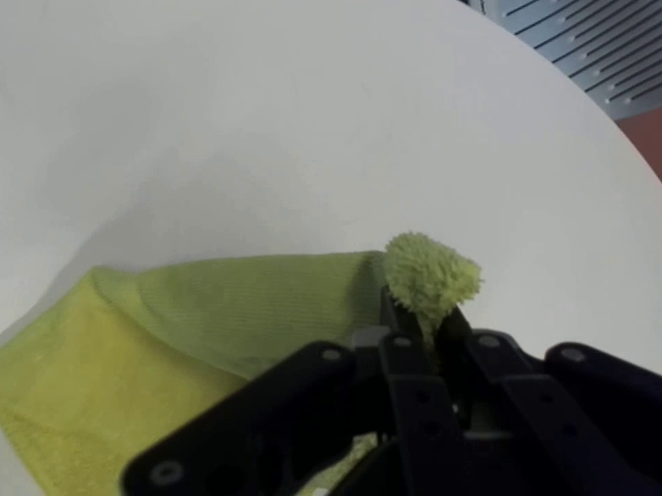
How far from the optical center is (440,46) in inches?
16.90

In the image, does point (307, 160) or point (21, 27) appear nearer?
point (21, 27)

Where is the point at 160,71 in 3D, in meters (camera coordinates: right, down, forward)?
(-0.101, -0.105, 0.298)

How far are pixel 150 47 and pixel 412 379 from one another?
26.9 cm

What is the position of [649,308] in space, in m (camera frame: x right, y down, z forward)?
(0.364, 0.069, 0.584)

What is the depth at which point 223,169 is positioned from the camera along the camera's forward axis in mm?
317

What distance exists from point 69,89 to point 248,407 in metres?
0.241

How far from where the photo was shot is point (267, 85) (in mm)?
337

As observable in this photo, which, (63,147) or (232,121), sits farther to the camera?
(232,121)

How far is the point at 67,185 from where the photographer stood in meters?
0.268

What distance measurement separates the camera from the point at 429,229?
410mm

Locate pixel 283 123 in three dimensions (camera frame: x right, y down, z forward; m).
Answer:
(-0.032, -0.084, 0.343)

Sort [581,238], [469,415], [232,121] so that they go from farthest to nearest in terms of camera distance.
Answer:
[581,238] > [232,121] > [469,415]

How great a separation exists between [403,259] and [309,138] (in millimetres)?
216

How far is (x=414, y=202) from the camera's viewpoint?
403 millimetres

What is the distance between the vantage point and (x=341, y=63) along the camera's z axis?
372 mm

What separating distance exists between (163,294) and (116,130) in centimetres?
10.3

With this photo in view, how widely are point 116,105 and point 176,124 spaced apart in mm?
34

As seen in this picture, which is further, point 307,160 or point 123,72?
point 307,160

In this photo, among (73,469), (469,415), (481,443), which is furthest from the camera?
(73,469)

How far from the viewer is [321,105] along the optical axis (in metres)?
0.360

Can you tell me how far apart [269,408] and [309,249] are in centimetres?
25.0

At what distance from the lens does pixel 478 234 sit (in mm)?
440
